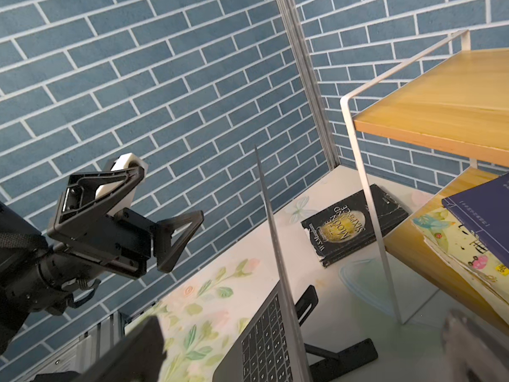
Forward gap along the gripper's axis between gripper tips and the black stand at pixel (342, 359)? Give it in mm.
205
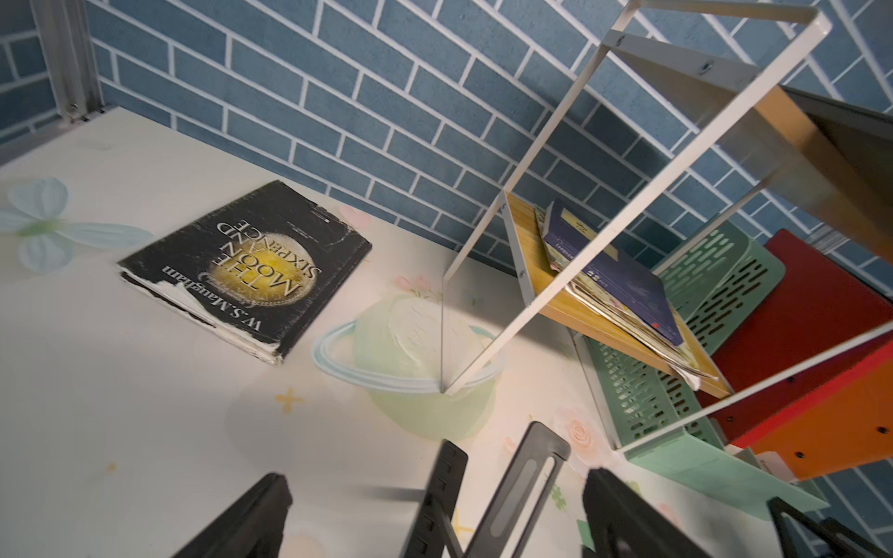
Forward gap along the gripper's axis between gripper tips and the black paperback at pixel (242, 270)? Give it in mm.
233
